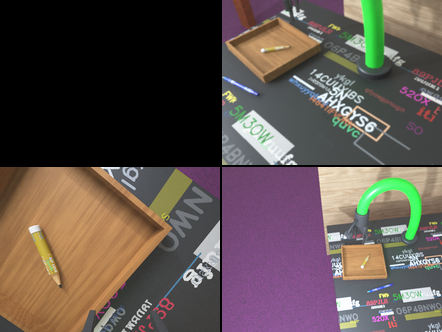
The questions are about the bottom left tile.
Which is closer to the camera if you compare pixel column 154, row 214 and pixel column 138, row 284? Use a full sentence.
Between pixel column 154, row 214 and pixel column 138, row 284, the one closer to the camera is pixel column 154, row 214.
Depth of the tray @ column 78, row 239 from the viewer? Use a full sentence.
The tray @ column 78, row 239 is at a depth of 17.8 centimetres.
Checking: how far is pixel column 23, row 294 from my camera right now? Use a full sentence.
Pixel column 23, row 294 sits 19.6 centimetres from the camera.
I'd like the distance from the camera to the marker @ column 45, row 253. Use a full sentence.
In camera coordinates, the marker @ column 45, row 253 has a depth of 17.0 centimetres.
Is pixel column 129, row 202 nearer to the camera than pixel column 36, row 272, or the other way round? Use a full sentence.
Measured from the camera, the closer of pixel column 36, row 272 and pixel column 129, row 202 is pixel column 129, row 202.
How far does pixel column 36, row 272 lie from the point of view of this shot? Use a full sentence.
The estimated depth of pixel column 36, row 272 from the camera is 18.9 centimetres.
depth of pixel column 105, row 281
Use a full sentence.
In this image, the depth of pixel column 105, row 281 is roughly 18.7 centimetres.
